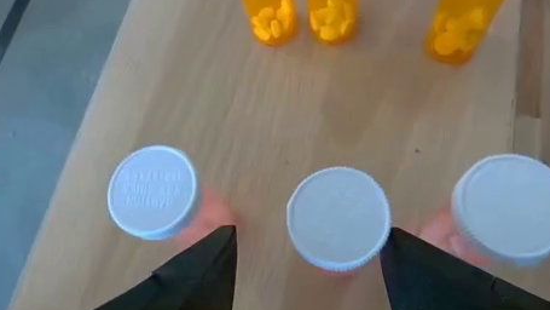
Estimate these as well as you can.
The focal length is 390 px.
How wide is the white cap at pixel (339,211), for grasping purposes?
(A) 0.012 metres (B) 0.026 metres
Answer: (B)
